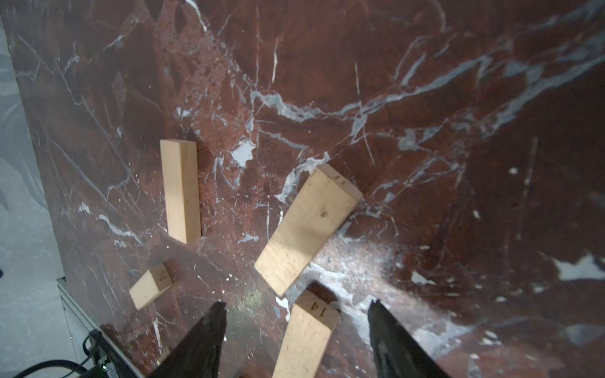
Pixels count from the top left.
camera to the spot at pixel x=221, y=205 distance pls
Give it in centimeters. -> Roughly 16.1 centimetres.
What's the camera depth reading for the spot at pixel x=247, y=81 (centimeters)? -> Roughly 12.9 centimetres.
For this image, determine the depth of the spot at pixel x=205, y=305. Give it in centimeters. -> Roughly 20.0 centimetres.
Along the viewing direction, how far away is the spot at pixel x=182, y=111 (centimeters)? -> Roughly 16.4 centimetres.
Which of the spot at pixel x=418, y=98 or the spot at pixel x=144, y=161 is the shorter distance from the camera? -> The spot at pixel x=418, y=98.
